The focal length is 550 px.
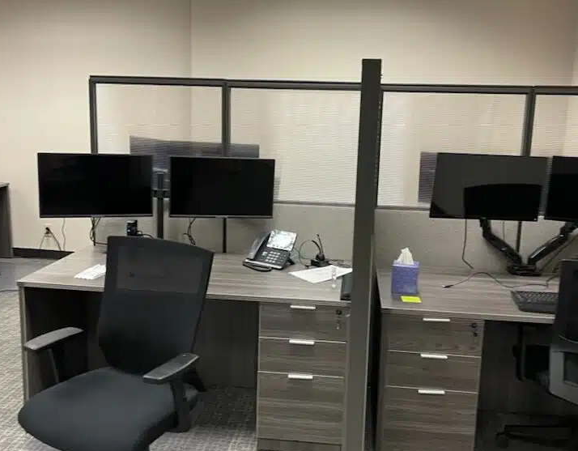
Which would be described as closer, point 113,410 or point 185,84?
point 113,410

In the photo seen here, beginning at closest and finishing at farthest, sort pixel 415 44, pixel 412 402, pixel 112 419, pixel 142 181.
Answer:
pixel 112 419 < pixel 412 402 < pixel 142 181 < pixel 415 44

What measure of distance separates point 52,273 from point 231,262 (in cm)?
86

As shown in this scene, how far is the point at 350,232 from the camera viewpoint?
2.92 metres

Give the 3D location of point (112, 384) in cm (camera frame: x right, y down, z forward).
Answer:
(-65, 58, 205)

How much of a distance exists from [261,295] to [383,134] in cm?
117

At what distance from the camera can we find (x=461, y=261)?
2.86 meters

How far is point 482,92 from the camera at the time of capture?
273 centimetres

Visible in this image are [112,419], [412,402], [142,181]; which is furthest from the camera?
[142,181]

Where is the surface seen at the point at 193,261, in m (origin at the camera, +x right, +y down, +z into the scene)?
(-0.35, 0.14, 2.07)

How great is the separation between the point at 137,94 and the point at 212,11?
1599mm

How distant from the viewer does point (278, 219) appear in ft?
9.72

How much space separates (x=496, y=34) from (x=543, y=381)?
3.53 m

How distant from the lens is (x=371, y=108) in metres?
1.33

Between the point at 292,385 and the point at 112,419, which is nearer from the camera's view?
the point at 112,419

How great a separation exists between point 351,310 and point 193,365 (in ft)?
2.39

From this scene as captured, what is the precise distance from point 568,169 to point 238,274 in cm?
164

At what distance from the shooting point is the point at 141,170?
2.88 meters

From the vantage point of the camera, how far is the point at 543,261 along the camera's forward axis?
2837mm

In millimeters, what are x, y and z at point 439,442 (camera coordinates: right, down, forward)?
(630, 909, 2325)

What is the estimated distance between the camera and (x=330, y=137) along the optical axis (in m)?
3.06

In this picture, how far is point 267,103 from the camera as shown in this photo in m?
3.05

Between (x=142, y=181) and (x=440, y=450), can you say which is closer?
(x=440, y=450)
